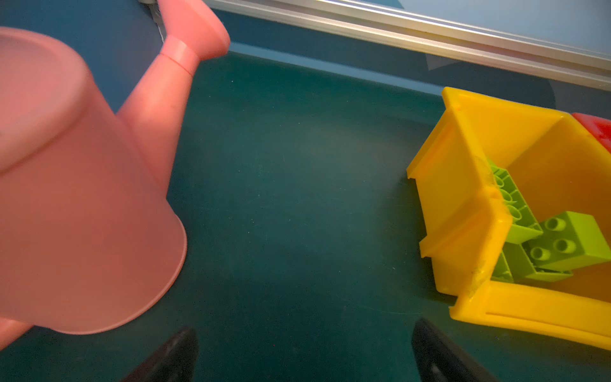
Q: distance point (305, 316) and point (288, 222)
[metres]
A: 0.072
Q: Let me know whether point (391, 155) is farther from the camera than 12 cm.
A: yes
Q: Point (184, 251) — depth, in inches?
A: 6.5
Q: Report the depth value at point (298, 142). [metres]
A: 0.255
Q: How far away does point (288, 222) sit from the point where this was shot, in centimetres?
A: 19.3
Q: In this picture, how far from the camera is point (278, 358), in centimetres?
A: 13.8
